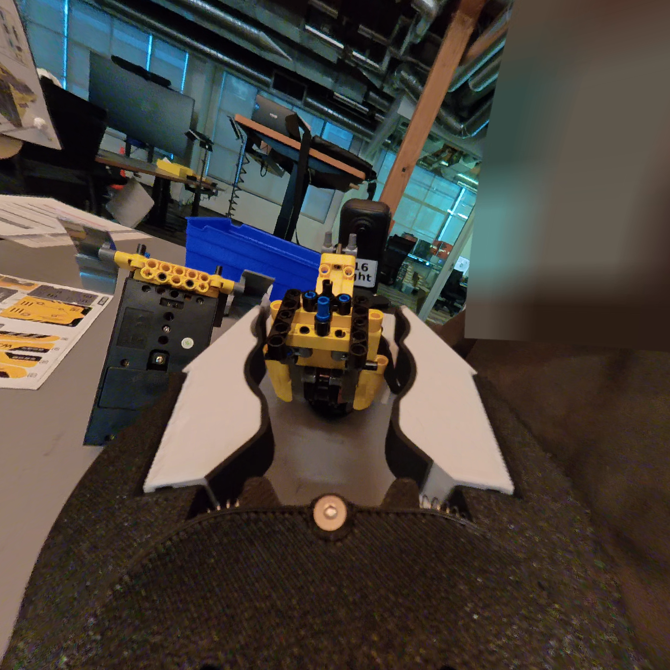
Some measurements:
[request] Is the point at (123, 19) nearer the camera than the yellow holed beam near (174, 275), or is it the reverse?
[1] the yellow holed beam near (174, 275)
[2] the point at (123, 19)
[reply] [1] the yellow holed beam near (174, 275)
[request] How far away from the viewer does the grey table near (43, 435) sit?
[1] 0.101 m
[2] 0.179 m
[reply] [2] 0.179 m
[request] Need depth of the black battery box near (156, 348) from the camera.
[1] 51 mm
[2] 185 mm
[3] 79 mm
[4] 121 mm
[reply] [2] 185 mm
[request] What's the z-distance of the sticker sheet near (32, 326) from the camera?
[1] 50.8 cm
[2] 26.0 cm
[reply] [2] 26.0 cm
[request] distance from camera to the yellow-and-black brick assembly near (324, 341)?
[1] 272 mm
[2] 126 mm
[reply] [2] 126 mm
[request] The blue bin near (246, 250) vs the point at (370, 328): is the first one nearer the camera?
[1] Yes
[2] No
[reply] [2] No
